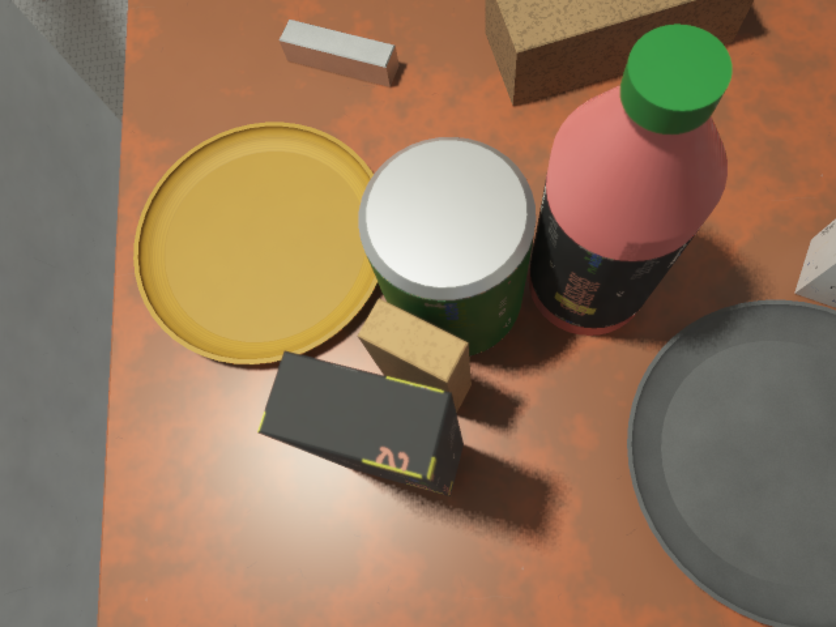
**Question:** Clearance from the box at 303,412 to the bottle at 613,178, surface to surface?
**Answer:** 3.2 inches

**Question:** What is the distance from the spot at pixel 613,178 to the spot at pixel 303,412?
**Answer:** 5.1 inches

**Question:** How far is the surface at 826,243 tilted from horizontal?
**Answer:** 90°

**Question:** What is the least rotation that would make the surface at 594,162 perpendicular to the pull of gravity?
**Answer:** 63°

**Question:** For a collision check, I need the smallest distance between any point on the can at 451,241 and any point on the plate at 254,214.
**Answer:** 0.2 inches

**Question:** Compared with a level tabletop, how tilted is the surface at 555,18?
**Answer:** 0°

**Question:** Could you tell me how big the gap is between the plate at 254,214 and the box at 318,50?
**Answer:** 1.8 inches

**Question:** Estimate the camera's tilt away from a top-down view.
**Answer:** 18°

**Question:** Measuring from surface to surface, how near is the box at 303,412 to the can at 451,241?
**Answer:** 1.7 inches

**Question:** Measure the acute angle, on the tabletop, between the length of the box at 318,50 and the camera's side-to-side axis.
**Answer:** 20°

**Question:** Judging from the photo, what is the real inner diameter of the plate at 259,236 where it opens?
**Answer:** 5.7 inches

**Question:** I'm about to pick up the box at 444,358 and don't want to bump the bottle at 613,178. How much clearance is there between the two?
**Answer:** 2.2 inches

